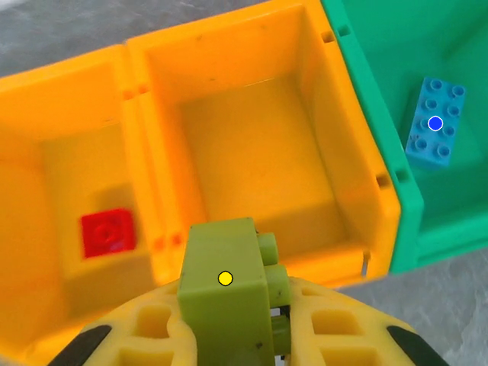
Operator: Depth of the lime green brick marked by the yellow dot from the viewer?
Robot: 6.1 cm
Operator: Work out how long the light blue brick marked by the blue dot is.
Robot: 6.7 cm
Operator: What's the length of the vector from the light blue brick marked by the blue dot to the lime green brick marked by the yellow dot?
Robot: 21.9 cm
